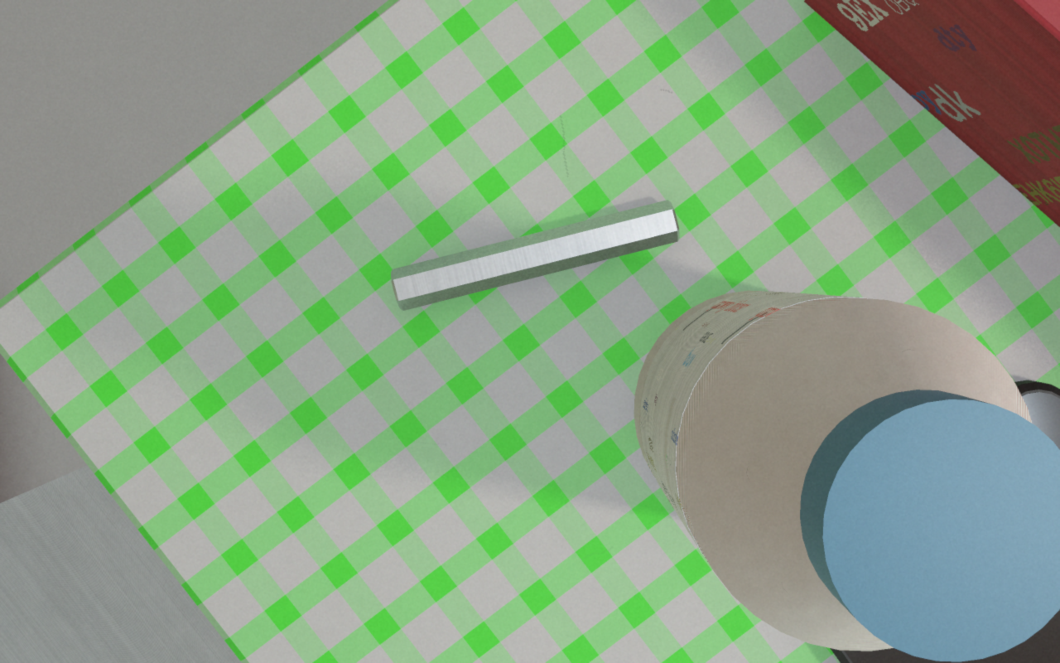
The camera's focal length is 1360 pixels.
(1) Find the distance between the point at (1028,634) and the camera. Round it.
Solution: about 15 centimetres
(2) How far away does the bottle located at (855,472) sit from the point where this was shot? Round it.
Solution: about 15 centimetres
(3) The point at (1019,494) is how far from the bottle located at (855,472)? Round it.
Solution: about 2 centimetres
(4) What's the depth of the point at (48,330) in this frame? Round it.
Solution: about 29 centimetres
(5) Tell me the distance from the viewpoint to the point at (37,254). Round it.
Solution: about 113 centimetres
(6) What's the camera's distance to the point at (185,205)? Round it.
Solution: about 29 centimetres
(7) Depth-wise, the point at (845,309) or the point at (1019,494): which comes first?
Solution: the point at (1019,494)
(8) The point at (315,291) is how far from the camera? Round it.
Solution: about 29 centimetres
